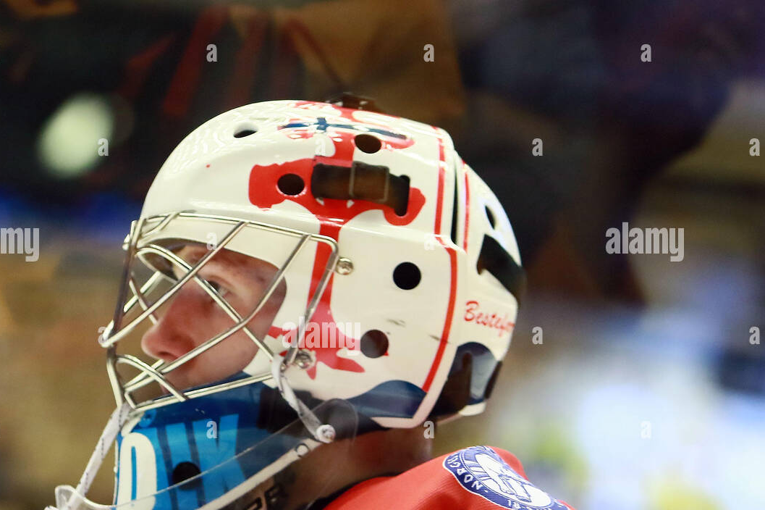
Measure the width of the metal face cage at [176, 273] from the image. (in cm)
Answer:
The metal face cage at [176, 273]: about 17 centimetres.
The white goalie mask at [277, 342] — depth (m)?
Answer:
Around 0.89 metres.
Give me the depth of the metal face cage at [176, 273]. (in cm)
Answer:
Around 97 centimetres.
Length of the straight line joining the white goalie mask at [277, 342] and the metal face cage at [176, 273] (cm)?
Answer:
Roughly 12 centimetres in a straight line.
